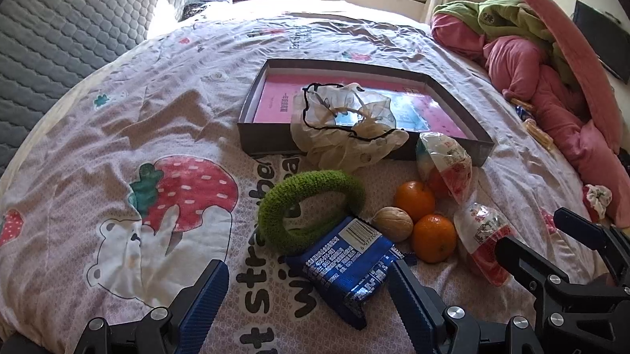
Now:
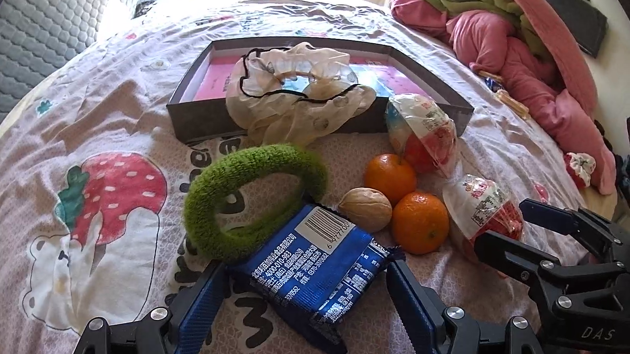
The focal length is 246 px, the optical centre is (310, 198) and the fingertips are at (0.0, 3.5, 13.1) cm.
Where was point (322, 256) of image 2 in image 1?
[356, 254]
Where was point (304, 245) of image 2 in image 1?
[344, 245]
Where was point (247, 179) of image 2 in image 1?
[310, 194]
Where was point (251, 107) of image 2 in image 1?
[312, 137]
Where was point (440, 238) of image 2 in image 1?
[448, 251]
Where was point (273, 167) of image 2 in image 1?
[328, 187]
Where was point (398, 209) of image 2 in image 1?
[417, 226]
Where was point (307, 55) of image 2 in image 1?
[358, 96]
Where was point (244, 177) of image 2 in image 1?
[308, 193]
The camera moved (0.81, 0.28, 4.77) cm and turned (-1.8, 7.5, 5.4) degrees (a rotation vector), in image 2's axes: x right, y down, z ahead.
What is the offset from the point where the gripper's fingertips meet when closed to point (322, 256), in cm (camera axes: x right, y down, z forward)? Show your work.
Same point in image 1: (356, 254)
Lens distortion: small
With the camera's turn undone = (356, 254) rotated by (1.8, -7.5, -5.4) degrees = (328, 242)
Shift in y = 242 - 256 = -14 px
Pixels from centre = 242 - 198 = 44 px
Depth = (focal length * move down - pixels from centre * move ahead) / shift = (246 * 0.28 - 44 * 4.77) / (-14) = (68.88 - 209.88) / (-14) = -141 / (-14) = 10.1 cm
Right of the camera = (x - centre x) * depth / focal length = (322 - 310) * 10.1 / 246 = 0.5 cm
Down from the camera = (y - centre y) * depth / focal length = (256 - 198) * 10.1 / 246 = 2.4 cm
From the fingertips = (right, down, depth) - fingertips = (0.5, 2.4, 10.1) - (0.0, 3.5, 13.1) = (0.5, -1.1, -3.0) cm
Would closing now pinch that exact spot? maybe
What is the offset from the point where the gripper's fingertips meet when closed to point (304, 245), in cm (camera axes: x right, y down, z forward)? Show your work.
Same point in image 1: (344, 245)
Lens distortion: too large to triangulate
Depth by eye: about 11.1 cm
Right of the camera = (x - centre x) * depth / focal length = (304 - 310) * 11.1 / 246 = -0.3 cm
Down from the camera = (y - centre y) * depth / focal length = (245 - 198) * 11.1 / 246 = 2.1 cm
From the fingertips = (right, down, depth) - fingertips = (-0.3, 2.1, 11.1) - (0.0, 3.5, 13.1) = (-0.3, -1.4, -2.0) cm
Would closing now pinch that exact spot? maybe
